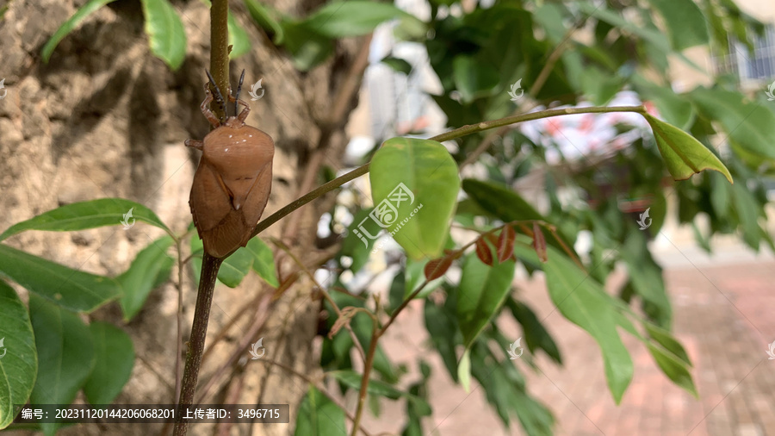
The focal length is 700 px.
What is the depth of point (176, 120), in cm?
23.1
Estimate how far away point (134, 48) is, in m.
0.218
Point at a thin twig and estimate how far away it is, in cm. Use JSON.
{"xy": [438, 137], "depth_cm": 11.8}
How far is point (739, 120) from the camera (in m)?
0.218
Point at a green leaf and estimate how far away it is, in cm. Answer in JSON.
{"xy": [585, 310], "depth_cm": 18.0}
